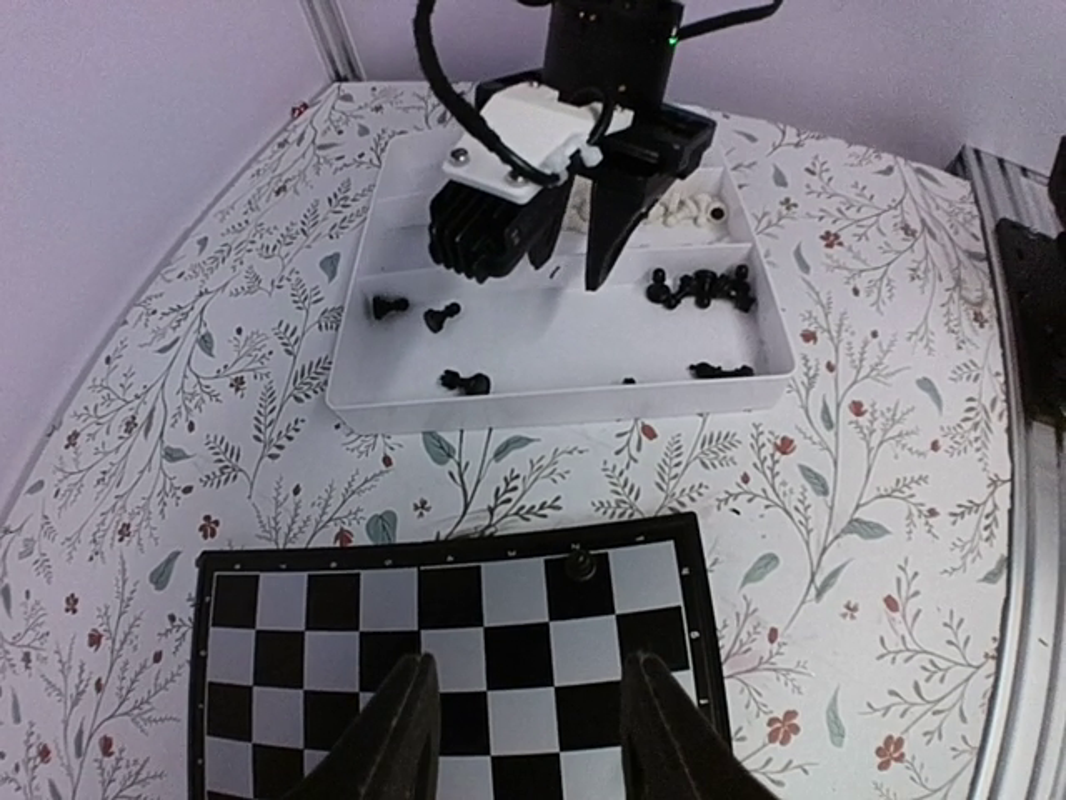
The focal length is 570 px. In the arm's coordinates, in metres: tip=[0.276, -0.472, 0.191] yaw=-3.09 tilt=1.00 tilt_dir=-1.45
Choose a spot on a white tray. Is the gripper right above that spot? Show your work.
White tray: at (557, 345)
Going straight down, the gripper lands at: (572, 695)
Gap right in the picture ≈ -0.004 m
Gap up in the picture ≈ 0.203 m
Picture right, in the arm's axes = (cos(yaw), sin(yaw)) = (cos(-3.09), sin(-3.09)) = (-0.999, -0.052)
Picture up, in the arm's axes = (-sin(yaw), cos(yaw)) = (0.052, -0.999)
Move = gap right · picture right + gap up · picture up = -0.004 · (-0.999, -0.052) + 0.203 · (0.052, -0.999) = (0.015, -0.203) m
Target = tip + move = (0.276, -0.472) + (0.015, -0.203) = (0.291, -0.675) m
Length of the move = √(0.015² + (-0.203)²) = 0.204 m
Lined up (within 0.02 m)? 0.204 ≥ 0.02, so no
